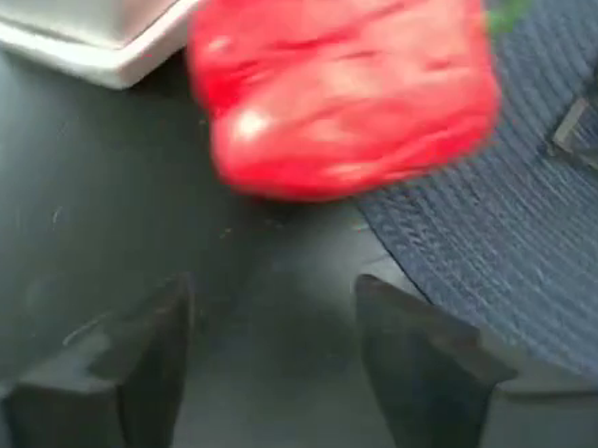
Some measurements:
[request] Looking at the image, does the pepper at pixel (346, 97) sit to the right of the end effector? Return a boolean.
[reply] True
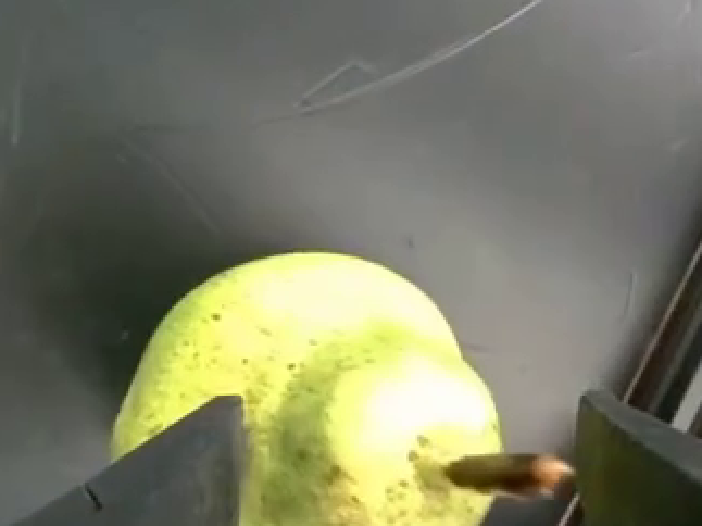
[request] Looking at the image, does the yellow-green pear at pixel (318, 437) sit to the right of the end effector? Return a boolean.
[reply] False
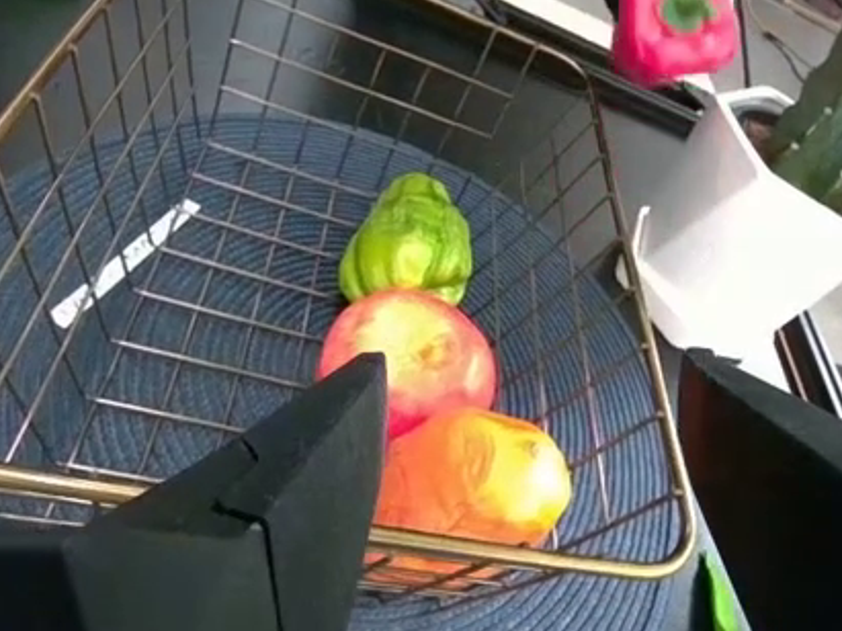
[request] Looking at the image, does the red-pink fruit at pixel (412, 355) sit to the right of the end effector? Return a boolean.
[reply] False
